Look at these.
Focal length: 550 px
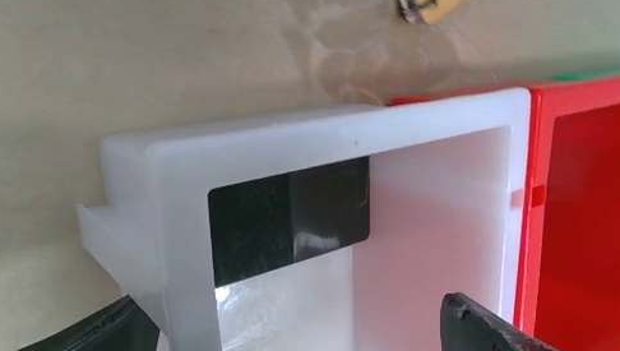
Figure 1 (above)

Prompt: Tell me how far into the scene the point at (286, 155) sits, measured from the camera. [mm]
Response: Looks like 123 mm.

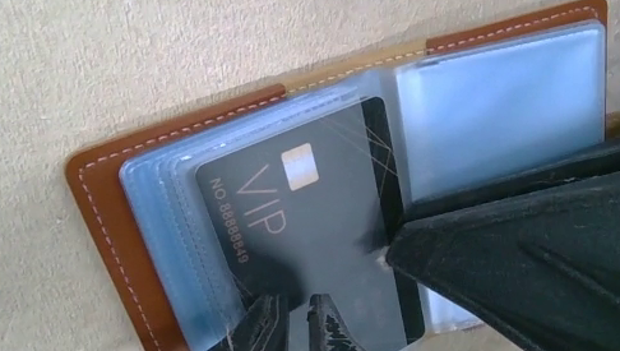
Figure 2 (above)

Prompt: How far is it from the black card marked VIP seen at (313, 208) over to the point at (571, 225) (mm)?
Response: ~65 mm

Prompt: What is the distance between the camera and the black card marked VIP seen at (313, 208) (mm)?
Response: It's 147 mm away.

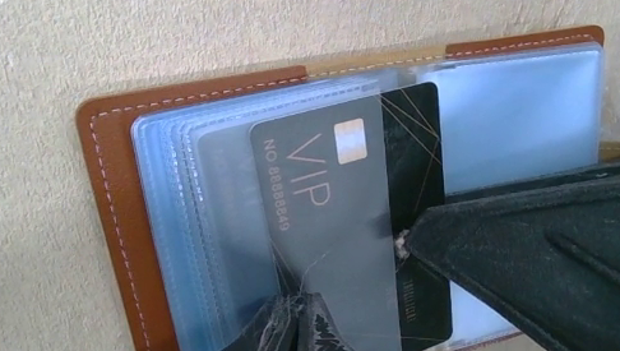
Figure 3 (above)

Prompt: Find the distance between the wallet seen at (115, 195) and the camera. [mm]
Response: Estimated at 135 mm.

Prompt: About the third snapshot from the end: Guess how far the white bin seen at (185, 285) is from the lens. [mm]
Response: Around 114 mm.

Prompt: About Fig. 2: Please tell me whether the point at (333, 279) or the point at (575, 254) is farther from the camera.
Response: The point at (333, 279) is the farther one.

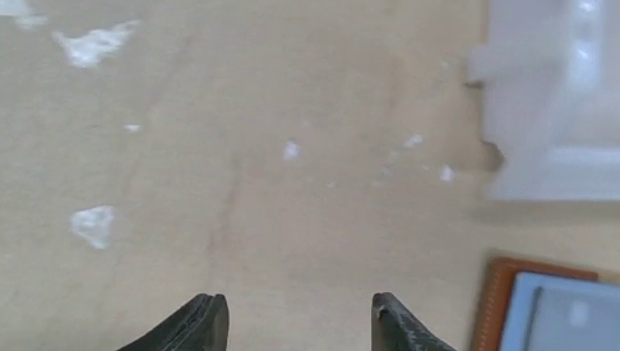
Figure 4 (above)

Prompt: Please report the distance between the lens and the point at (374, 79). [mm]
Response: Approximately 239 mm.

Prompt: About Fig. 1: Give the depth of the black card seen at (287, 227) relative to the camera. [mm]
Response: Roughly 202 mm from the viewpoint.

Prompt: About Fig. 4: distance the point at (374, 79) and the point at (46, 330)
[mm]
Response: approx 169 mm

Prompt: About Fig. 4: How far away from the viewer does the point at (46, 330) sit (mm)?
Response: I'd estimate 218 mm.

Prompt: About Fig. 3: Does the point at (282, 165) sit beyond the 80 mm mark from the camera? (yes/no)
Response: Yes.

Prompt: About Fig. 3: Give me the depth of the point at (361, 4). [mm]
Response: About 152 mm.

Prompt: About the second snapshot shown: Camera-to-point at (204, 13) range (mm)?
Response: 135 mm.

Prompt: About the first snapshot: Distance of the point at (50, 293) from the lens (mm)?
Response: I'd estimate 173 mm.

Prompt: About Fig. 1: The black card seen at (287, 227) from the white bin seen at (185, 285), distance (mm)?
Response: About 89 mm apart.

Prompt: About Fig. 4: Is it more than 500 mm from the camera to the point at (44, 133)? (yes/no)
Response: No.

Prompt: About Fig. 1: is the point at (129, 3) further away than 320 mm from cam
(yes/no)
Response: No.

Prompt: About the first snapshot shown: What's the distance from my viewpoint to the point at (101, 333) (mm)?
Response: Somewhere near 109 mm.

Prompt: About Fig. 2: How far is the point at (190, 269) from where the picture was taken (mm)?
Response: Somewhere near 139 mm.

